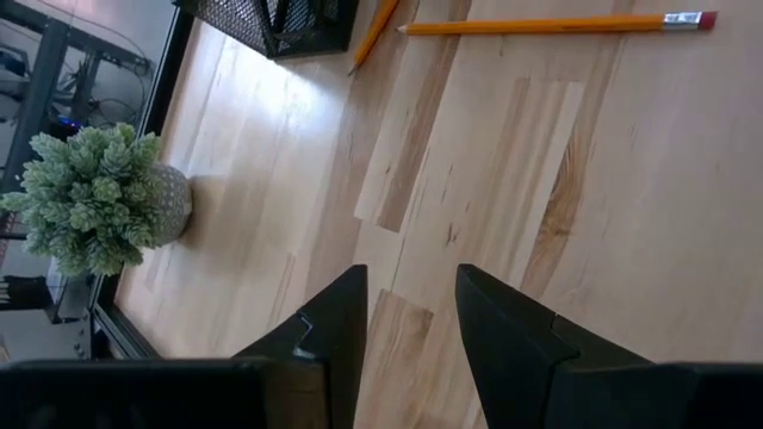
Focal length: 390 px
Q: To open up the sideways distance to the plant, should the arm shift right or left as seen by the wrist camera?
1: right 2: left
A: 1
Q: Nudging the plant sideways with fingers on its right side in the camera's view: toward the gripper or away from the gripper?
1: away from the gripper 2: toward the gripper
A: 1
